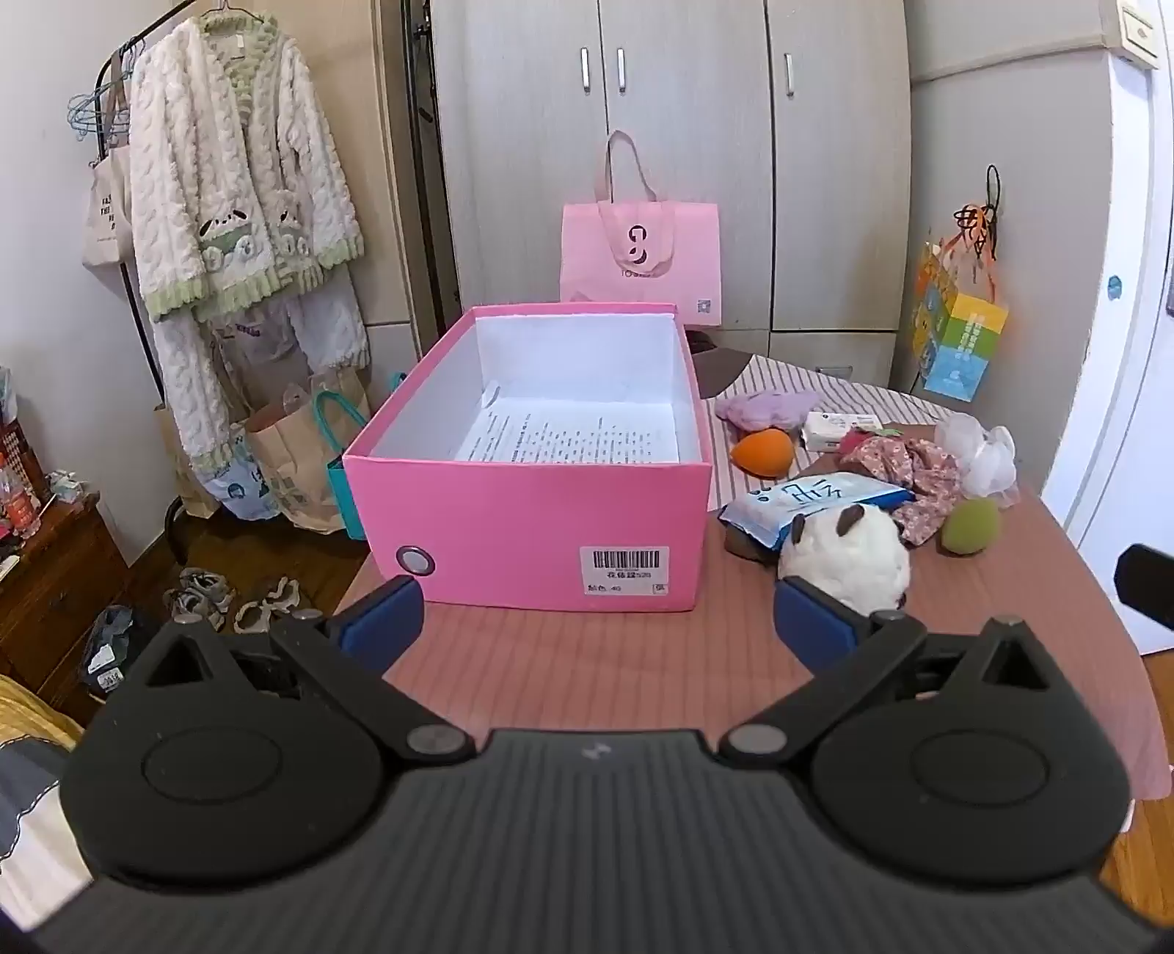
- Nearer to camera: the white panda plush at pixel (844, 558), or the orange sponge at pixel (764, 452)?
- The white panda plush
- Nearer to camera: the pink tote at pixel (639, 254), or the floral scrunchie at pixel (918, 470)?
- The floral scrunchie
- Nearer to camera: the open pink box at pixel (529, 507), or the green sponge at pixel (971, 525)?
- The open pink box
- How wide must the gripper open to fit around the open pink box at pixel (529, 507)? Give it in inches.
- Approx. 8.0 in
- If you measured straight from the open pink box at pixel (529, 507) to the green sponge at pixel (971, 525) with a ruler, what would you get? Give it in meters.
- Approx. 0.319 m
